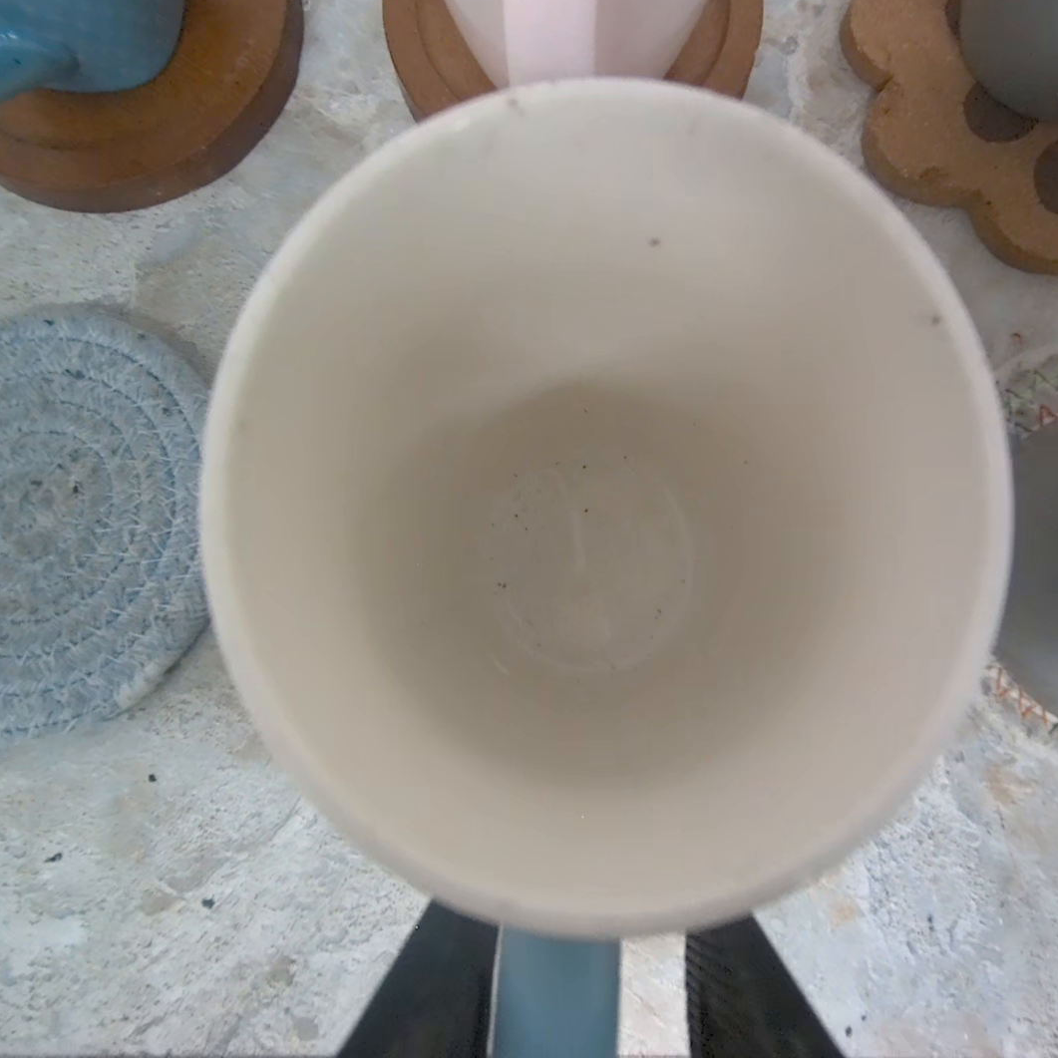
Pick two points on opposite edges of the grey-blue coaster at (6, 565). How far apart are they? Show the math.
Physical size ≈ 10.2 cm
Opposite edges: (8, 739), (10, 320)
Apparent size = sqrt((10 - 8)^2 + (739 - 320)^2) = 419 px
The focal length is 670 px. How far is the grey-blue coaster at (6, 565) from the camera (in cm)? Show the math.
Distance = focal length * physical size / apparent size = 670 * 10.2 / 419 = 16.3 cm
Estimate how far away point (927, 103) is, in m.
0.195
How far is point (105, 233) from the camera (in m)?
0.193
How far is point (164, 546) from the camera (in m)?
0.172
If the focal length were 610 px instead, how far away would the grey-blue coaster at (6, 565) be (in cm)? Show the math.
Distance = focal length * physical size / apparent size = 610 * 10.2 / 419 = 14.8 cm
